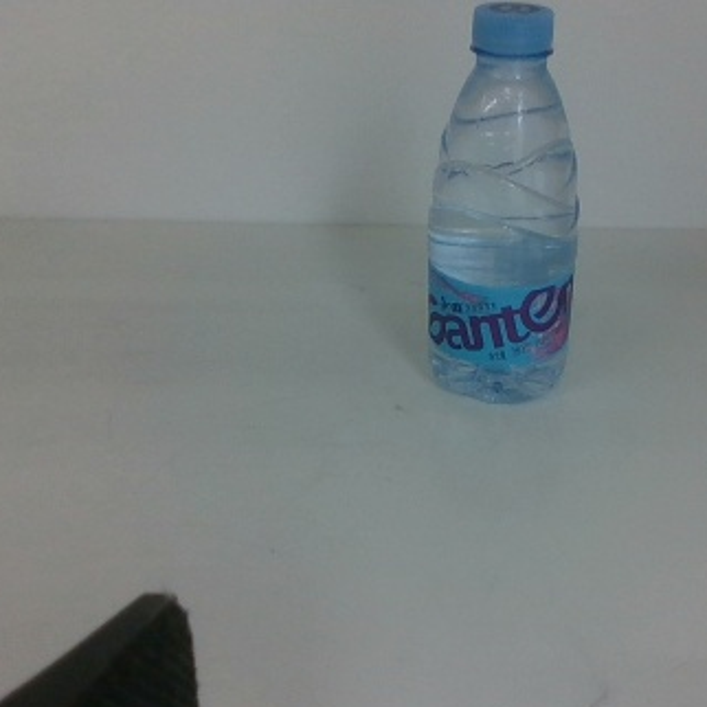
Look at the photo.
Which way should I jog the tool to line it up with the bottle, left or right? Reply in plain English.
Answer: Right, that's it.
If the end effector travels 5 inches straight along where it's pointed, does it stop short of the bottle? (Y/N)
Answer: Y
